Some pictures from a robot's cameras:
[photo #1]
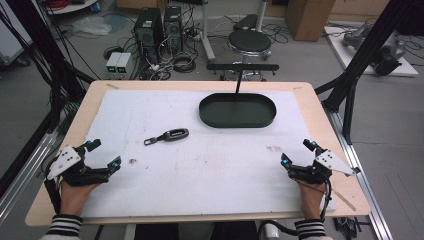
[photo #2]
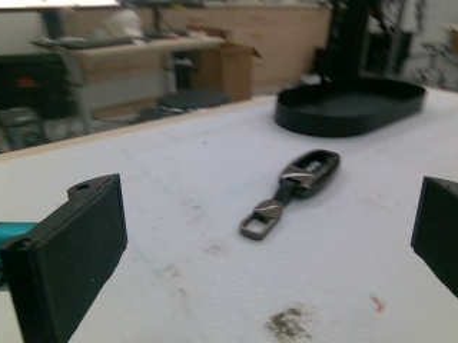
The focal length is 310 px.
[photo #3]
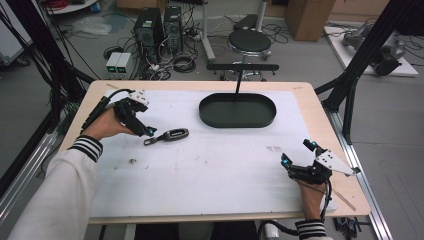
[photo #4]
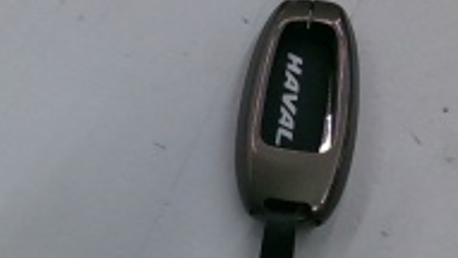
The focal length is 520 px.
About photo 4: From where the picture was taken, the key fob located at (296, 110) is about 18 centimeters away.
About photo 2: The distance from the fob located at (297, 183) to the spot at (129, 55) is 137 centimeters.
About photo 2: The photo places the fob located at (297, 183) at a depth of 26 centimeters.
